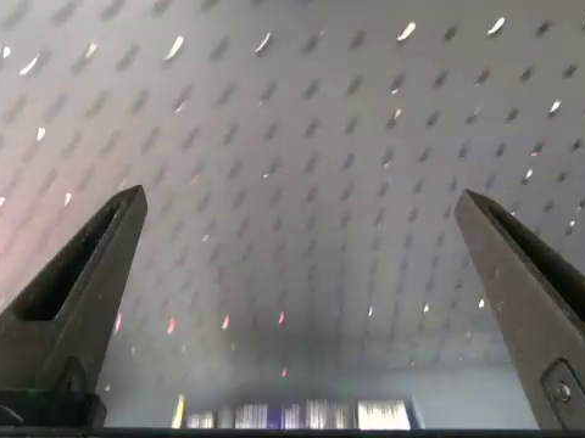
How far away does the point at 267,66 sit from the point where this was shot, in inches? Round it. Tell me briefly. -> About 8 in.
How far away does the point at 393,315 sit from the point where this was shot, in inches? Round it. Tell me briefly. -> About 12 in.
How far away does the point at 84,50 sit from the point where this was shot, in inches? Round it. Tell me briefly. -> About 7 in.
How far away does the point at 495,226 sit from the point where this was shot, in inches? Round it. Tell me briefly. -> About 4 in.
